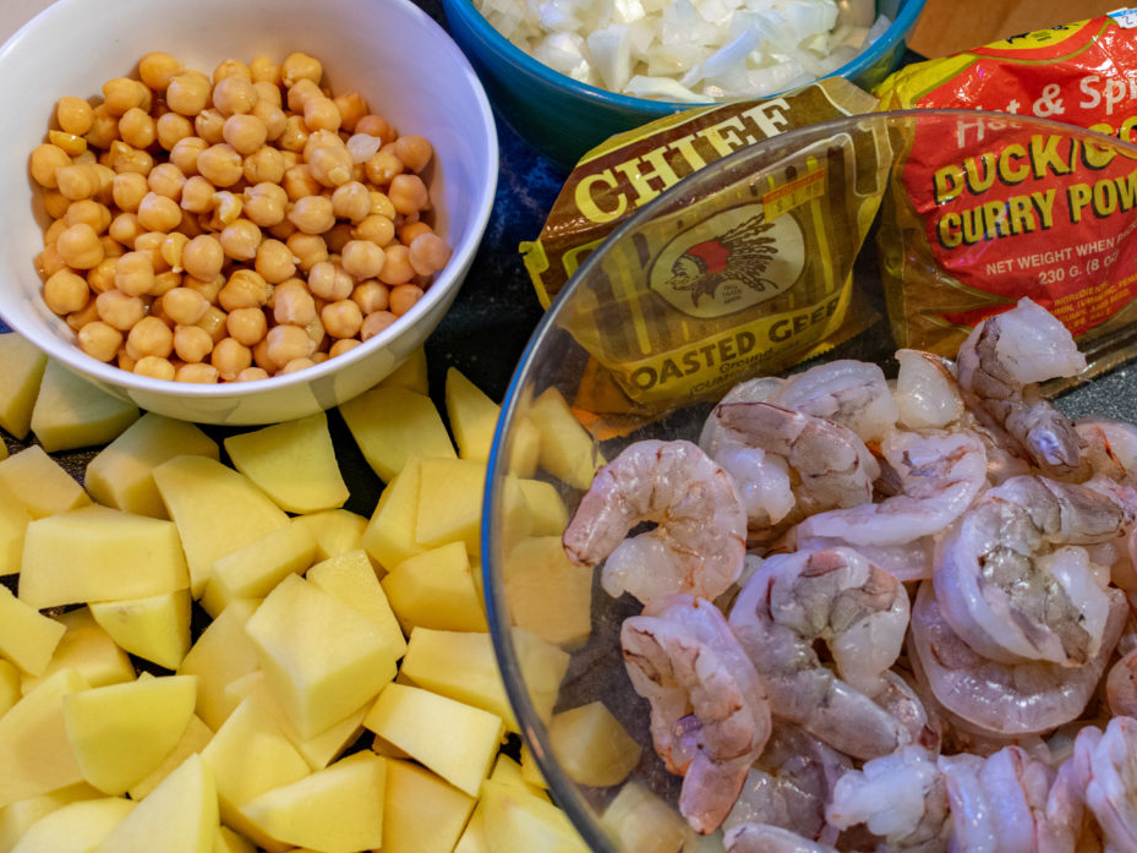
### Please tell me how long the diced potato at (99, 558) is.
4.3 cm

### Please tell me how long the raw shrimp at (698, 700) is.
5.0 cm

### Who's closer to the camera, the raw shrimp at (698, 700) or the red and yellow curry powder packet?
the raw shrimp

### Across, is the pile of chickpeas at (229, 220) bigger than 5 cm? Write 1 for yes and 0 for no.
1

### Estimate how far from the lens the diced potato at (99, 558) is.
42.5 cm

### Guess how far the pile of chickpeas at (229, 220) is from the lens.
44.7 cm

### Would you mind estimating how wide the diced potato at (99, 558) is?
2.5 cm

